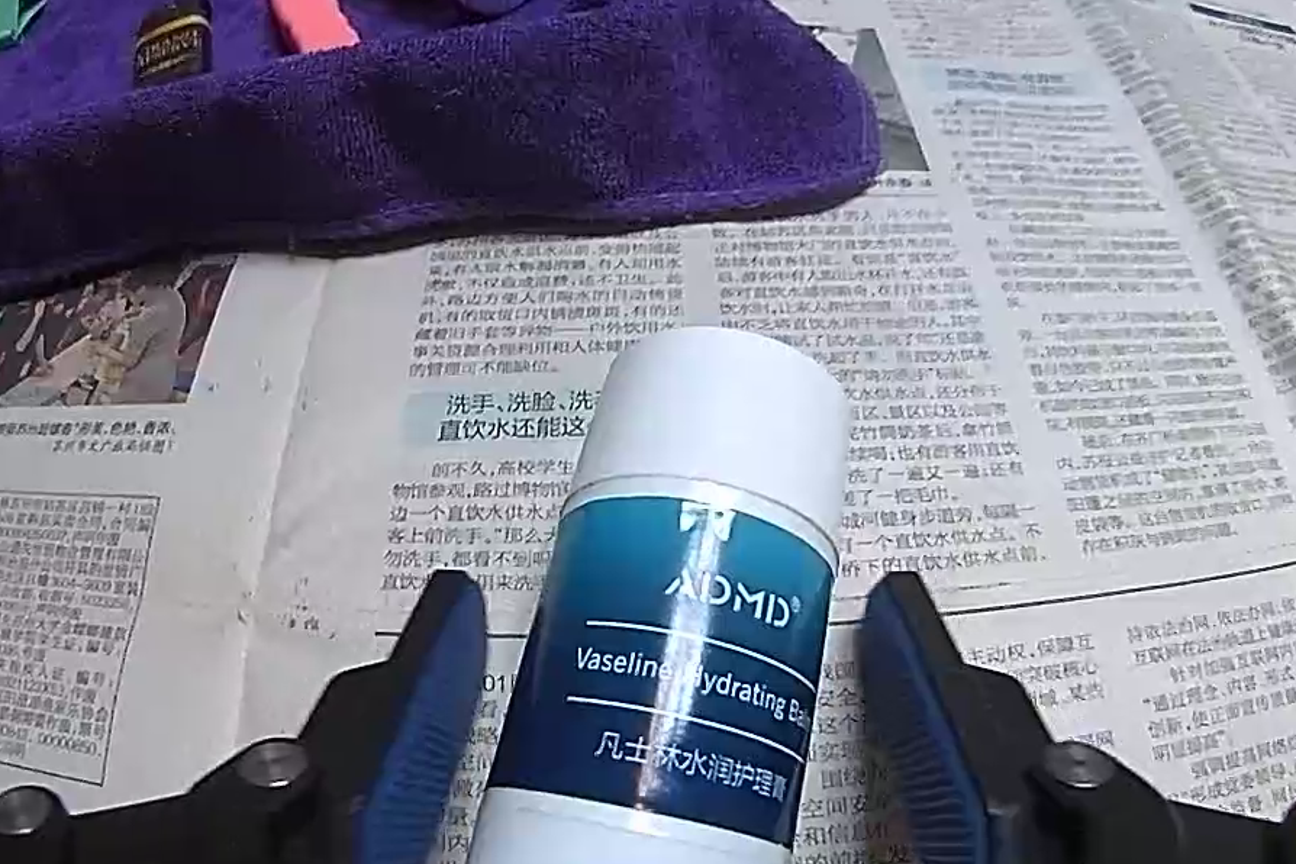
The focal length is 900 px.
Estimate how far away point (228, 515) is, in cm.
13.5
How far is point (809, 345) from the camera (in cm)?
15.5
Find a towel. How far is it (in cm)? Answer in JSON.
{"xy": [644, 93], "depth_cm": 16.0}
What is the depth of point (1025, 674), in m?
0.119
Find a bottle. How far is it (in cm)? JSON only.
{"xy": [644, 786], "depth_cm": 8.2}
